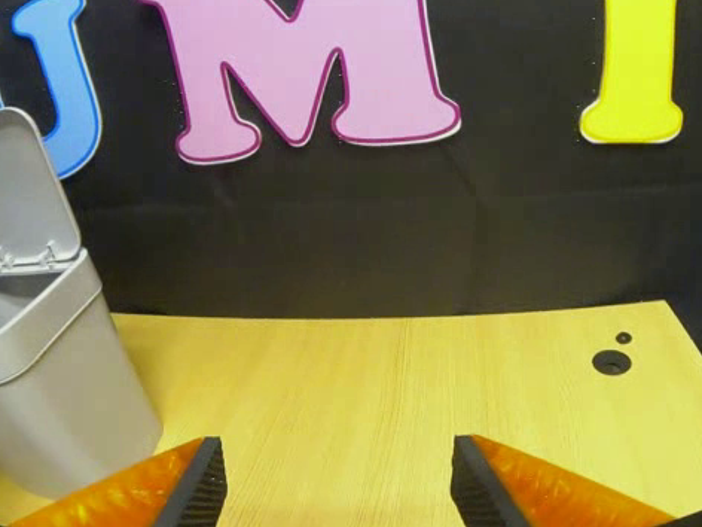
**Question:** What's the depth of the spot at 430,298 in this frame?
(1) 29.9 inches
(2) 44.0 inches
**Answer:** 1

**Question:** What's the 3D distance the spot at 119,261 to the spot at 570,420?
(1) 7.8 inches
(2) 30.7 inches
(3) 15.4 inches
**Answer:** 2

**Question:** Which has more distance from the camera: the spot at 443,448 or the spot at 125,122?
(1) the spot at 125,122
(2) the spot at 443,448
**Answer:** 1

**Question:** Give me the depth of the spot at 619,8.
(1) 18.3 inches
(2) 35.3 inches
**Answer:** 1

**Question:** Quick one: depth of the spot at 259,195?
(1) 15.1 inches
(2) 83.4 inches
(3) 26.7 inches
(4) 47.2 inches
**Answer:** 3

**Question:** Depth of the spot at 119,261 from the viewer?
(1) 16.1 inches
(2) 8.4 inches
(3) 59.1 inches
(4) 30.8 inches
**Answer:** 4

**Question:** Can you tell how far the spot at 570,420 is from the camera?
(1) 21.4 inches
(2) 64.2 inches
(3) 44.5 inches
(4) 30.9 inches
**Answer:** 1

